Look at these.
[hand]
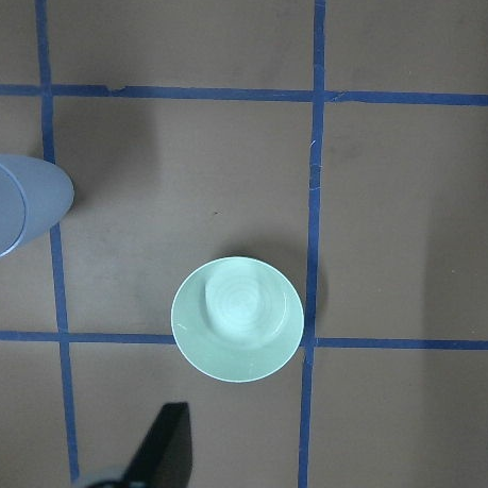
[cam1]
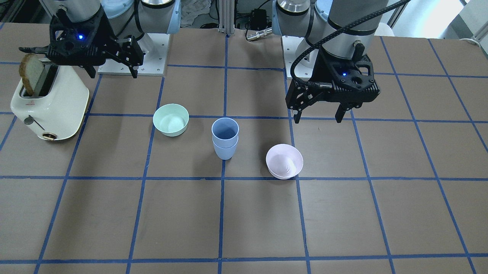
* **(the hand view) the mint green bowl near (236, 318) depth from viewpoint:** 48 centimeters
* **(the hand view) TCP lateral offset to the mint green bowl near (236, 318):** 8 centimeters to the left
